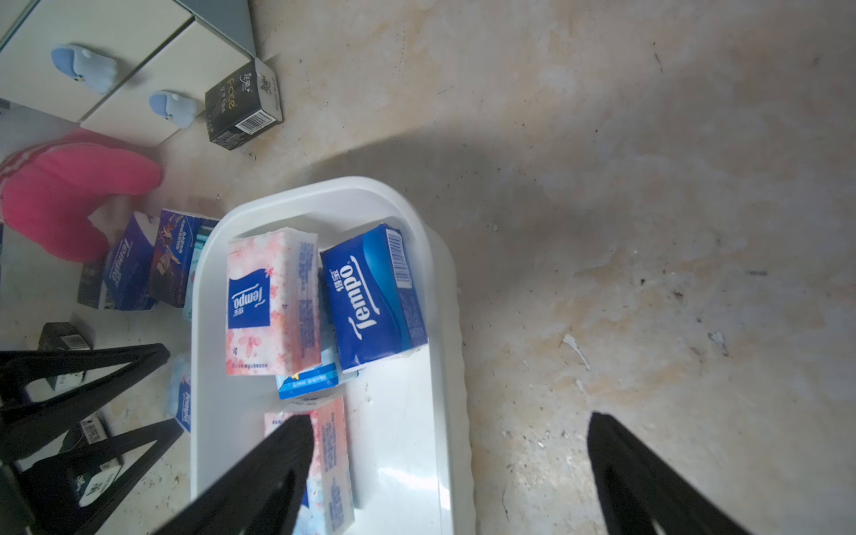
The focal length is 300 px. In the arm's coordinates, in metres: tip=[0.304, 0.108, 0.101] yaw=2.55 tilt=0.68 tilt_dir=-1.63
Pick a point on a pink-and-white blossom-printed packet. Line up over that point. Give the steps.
Pink-and-white blossom-printed packet: at (272, 262)
Where the gripper would land: (498, 368)
Gap right in the picture ≈ -0.108 m
Gap up in the picture ≈ 0.057 m
Picture right, in the arm's axes = (cos(yaw), sin(yaw)) = (cos(2.55), sin(2.55)) = (-0.830, 0.558)
Picture up, in the arm's axes = (-sin(yaw), cos(yaw)) = (-0.558, -0.830)
Move = gap right × picture right + gap up × picture up = -0.108 × (-0.830, 0.558) + 0.057 × (-0.558, -0.830) = (0.058, -0.108) m
New position = tip + move = (0.304, 0.108) + (0.058, -0.108) = (0.362, 0.000) m
Distance to move = √(0.058² + (-0.108)²) = 0.123 m
Lined up before moving (within 0.02 m)? 0.123 ≥ 0.02, so no
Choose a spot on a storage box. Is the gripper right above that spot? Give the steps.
Storage box: at (242, 103)
Where the gripper would land: (498, 368)
Gap right in the picture ≈ -0.199 m
Gap up in the picture ≈ 0.187 m
Picture right, in the arm's axes = (cos(yaw), sin(yaw)) = (cos(2.55), sin(2.55)) = (-0.830, 0.558)
Picture up, in the arm's axes = (-sin(yaw), cos(yaw)) = (-0.558, -0.830)
Move = gap right × picture right + gap up × picture up = -0.199 × (-0.830, 0.558) + 0.187 × (-0.558, -0.830) = (0.061, -0.266) m
New position = tip + move = (0.304, 0.108) + (0.061, -0.266) = (0.365, -0.158) m
Distance to move = √(0.061² + (-0.266)²) = 0.273 m
Lined up (within 0.02 m)? 0.273 ≥ 0.02, so no
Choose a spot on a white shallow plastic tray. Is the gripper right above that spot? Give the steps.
White shallow plastic tray: at (405, 398)
Where the gripper would land: (498, 368)
Gap right in the picture ≈ -0.061 m
Gap up in the picture ≈ -0.023 m
Picture right, in the arm's axes = (cos(yaw), sin(yaw)) = (cos(2.55), sin(2.55)) = (-0.830, 0.558)
Picture up, in the arm's axes = (-sin(yaw), cos(yaw)) = (-0.558, -0.830)
Move = gap right × picture right + gap up × picture up = -0.061 × (-0.830, 0.558) + (-0.023) × (-0.558, -0.830) = (0.063, -0.015) m
New position = tip + move = (0.304, 0.108) + (0.063, -0.015) = (0.367, 0.093) m
Distance to move = √(0.063² + (-0.015)²) = 0.065 m
Lined up (within 0.02 m)? 0.065 ≥ 0.02, so no
